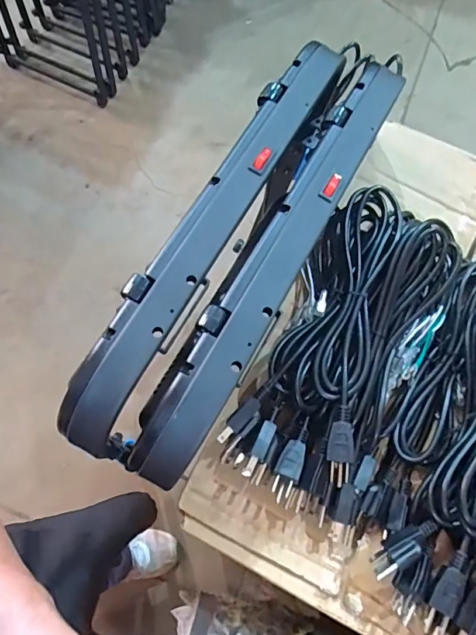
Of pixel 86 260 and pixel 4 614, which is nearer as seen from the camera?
pixel 4 614

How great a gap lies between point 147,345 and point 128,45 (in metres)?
1.821

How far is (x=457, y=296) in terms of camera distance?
1.589ft

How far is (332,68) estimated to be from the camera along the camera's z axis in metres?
0.450

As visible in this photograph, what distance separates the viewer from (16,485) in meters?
1.464

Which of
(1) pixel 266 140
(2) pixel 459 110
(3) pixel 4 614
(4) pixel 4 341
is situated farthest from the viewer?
(2) pixel 459 110

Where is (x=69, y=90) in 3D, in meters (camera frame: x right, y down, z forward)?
(-0.662, -0.892, 1.788)

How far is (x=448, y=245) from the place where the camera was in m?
0.466

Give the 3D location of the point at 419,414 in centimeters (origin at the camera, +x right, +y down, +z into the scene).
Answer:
(18.6, 10.0, 46.5)

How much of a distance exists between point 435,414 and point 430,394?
0.020 m

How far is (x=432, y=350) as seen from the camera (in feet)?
1.579

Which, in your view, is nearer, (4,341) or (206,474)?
(206,474)

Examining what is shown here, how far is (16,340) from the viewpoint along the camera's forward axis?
1459 millimetres

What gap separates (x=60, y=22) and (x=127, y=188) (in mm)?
855

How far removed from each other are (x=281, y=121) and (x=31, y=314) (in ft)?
4.180

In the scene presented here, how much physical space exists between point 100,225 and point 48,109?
63.7cm

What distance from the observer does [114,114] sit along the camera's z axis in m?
1.733

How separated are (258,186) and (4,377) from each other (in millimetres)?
1335

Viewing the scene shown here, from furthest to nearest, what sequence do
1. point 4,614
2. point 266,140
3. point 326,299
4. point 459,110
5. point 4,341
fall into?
point 459,110 → point 4,341 → point 326,299 → point 266,140 → point 4,614

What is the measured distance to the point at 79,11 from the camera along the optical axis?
69.07 inches

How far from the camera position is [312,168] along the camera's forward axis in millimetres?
404

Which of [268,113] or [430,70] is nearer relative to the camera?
[268,113]

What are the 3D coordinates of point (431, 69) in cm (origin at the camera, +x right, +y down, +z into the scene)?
(76.5, -98.1, 179.9)
